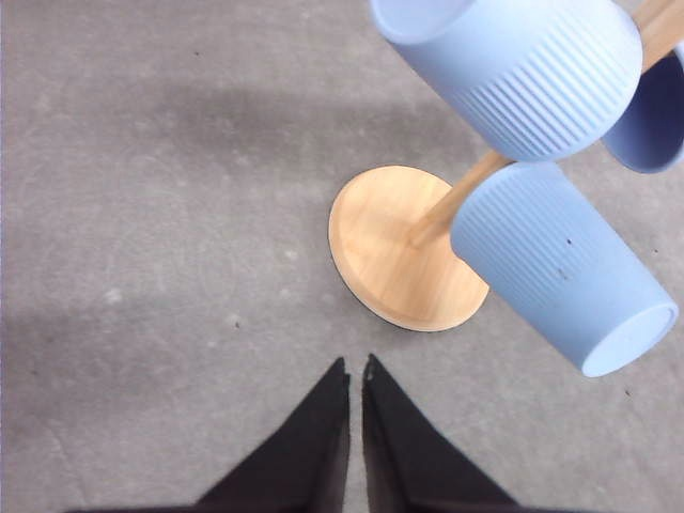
From the camera, how far is the cup @ <528, 232>? (in mm) -> approximately 257 mm
Please estimate the real-world length of the cup @ <528, 232>, taking its longest visible dimension. (in mm) -> approximately 124 mm
Not the length, the width: how wide is the cup @ <528, 232>? (in mm) -> approximately 67 mm
